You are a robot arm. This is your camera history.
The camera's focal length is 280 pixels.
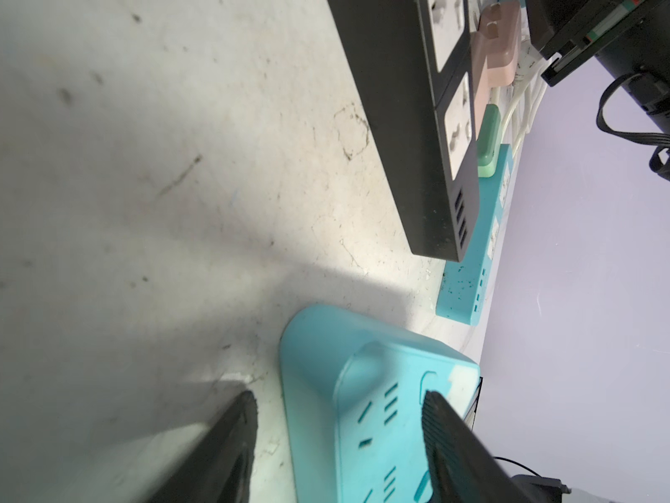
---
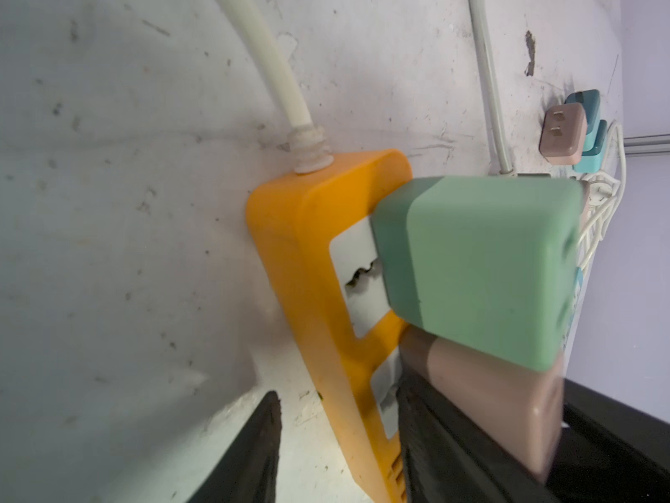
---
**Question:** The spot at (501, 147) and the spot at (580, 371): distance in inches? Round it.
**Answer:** 27 inches.

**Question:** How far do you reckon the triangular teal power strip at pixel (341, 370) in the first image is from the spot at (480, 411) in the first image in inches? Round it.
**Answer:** 29 inches.

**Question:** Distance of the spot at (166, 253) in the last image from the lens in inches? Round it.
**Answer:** 3 inches.

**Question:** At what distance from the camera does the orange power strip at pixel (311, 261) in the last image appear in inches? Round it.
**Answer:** 3 inches.

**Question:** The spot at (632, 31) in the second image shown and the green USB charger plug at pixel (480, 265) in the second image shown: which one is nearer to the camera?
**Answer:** The green USB charger plug at pixel (480, 265) in the second image shown.

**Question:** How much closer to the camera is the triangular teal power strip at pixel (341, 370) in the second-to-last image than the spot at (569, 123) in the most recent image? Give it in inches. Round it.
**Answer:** 6 inches.

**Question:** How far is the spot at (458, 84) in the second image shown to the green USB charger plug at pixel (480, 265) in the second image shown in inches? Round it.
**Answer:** 5 inches.

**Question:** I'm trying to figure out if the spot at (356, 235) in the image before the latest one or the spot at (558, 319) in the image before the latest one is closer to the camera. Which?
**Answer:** The spot at (356, 235) in the image before the latest one.

